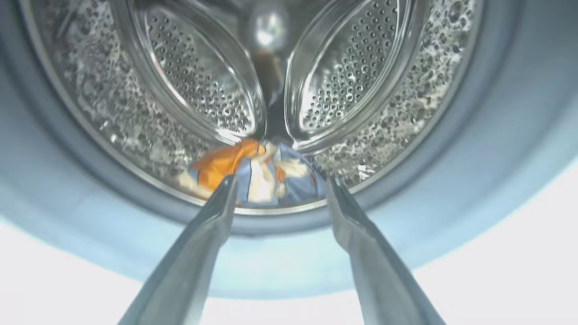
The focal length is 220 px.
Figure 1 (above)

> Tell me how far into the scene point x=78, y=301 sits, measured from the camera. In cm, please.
17.9 centimeters
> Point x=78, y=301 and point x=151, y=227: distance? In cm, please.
8.1 centimeters
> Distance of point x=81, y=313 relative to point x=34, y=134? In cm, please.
15.7 centimeters
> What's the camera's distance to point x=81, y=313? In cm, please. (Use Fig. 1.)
18.6 centimeters
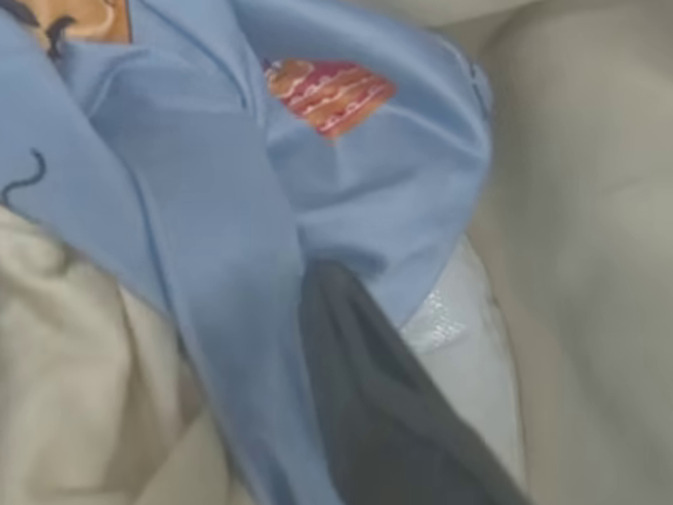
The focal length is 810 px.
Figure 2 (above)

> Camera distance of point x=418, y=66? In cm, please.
15.7 centimeters
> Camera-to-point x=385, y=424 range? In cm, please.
8.3 centimeters
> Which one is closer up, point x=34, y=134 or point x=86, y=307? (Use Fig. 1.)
Point x=34, y=134
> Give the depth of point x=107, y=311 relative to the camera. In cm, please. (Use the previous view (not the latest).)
18.8 centimeters
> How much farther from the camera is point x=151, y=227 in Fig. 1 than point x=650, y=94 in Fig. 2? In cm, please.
5.2 centimeters
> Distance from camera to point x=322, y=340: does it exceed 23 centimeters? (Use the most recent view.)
Nope
